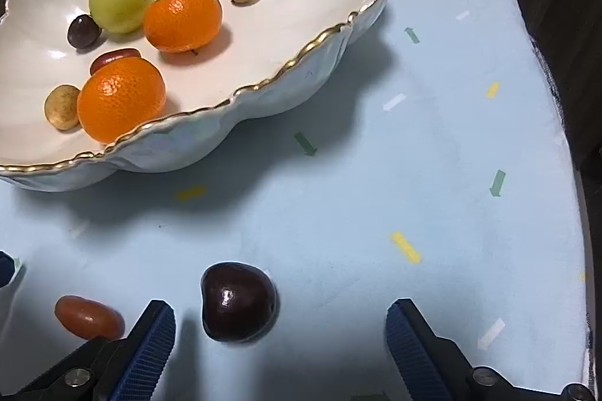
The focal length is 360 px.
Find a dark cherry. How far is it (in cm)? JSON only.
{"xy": [239, 301], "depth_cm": 11.9}
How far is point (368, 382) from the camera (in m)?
0.12
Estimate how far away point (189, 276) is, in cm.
14.6
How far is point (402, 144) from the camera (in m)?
0.16
